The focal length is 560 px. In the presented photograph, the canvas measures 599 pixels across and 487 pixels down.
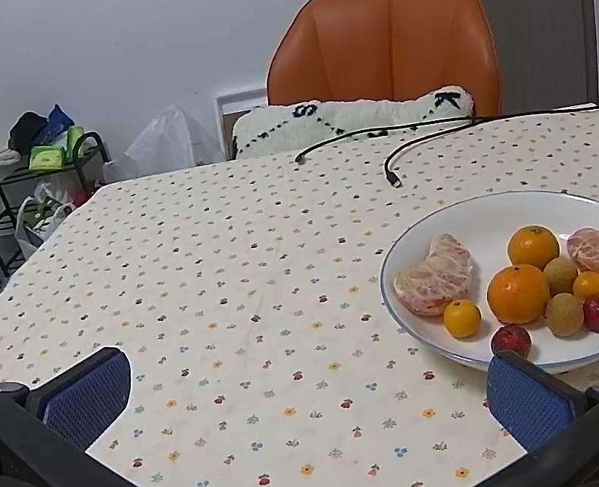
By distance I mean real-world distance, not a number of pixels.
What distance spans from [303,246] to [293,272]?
1.54 inches

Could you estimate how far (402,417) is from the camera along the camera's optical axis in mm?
325

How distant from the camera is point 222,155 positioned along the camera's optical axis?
196.2cm

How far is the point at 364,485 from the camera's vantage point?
289mm

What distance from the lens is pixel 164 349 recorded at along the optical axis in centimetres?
43.4

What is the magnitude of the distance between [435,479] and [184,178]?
1.841 ft

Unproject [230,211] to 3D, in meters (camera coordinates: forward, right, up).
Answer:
(0.624, -0.078, 0.036)

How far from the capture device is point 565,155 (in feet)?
1.856

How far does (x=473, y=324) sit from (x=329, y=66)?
0.836m

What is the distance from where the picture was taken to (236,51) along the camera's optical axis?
1.862m

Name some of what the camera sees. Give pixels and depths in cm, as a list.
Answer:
- counter (261,280): 49.0 cm

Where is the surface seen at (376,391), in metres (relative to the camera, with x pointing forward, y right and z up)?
(0.349, 0.049, -0.095)

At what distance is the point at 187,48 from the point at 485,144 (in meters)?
1.498

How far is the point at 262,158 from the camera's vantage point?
2.427ft

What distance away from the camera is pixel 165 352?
0.429 metres

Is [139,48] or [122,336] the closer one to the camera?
[122,336]

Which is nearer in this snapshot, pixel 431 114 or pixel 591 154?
pixel 591 154
